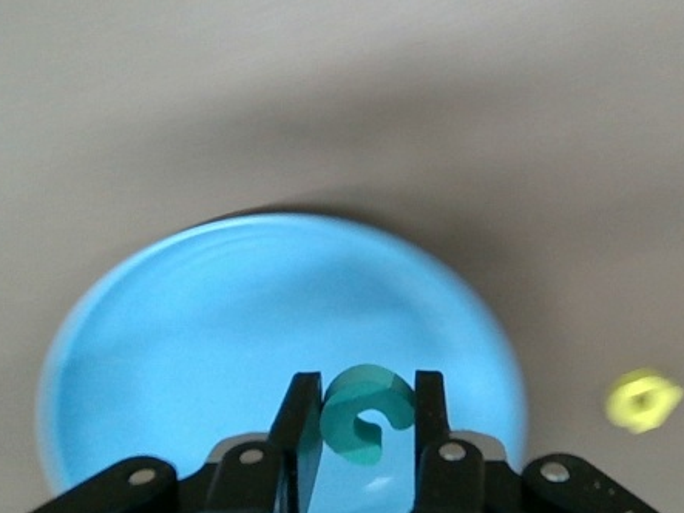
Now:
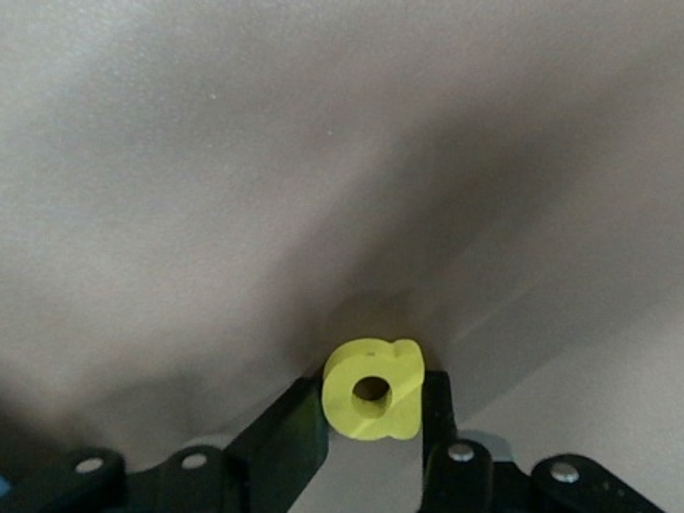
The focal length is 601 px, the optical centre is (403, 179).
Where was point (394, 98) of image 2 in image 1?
out of view
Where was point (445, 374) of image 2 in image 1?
on the gripper
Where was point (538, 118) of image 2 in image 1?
out of view
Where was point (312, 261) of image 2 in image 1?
[660, 335]
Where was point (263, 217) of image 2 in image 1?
[652, 305]
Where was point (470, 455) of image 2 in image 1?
on the gripper
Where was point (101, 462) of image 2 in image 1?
on the gripper
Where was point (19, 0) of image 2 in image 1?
[612, 170]
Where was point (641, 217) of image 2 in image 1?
out of view
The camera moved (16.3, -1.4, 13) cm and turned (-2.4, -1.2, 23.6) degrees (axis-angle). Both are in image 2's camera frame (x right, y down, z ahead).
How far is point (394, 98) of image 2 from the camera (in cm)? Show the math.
Match in image 1: out of view, so can't triangulate
Depth by eye ~ 13.6 cm
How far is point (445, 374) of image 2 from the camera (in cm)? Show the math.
Match in image 1: it moves with the camera, so can't triangulate
Depth by eye ~ 15.5 cm
